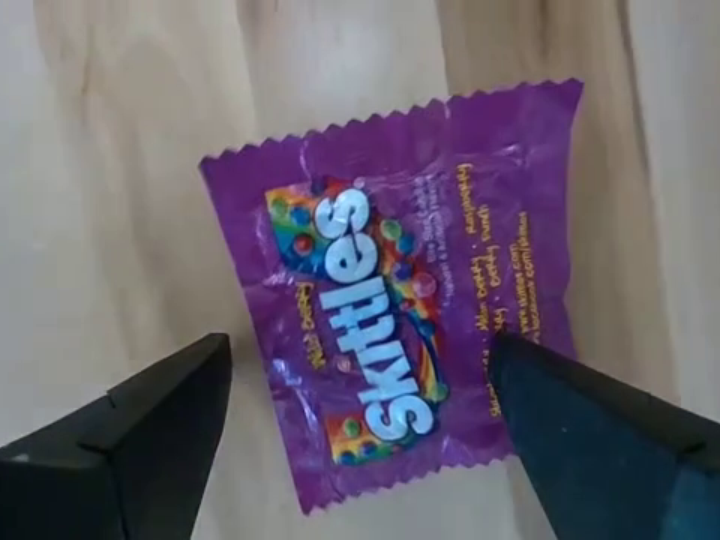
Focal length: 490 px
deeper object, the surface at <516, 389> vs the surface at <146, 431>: the surface at <516, 389>
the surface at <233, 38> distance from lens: 3.8 inches
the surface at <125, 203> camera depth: 3.8 inches
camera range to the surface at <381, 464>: 3.9 inches
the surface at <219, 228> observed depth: 3.9 inches
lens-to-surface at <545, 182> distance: 3.9 inches
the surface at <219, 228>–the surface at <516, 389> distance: 2.7 inches
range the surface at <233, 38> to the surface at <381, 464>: 3.6 inches
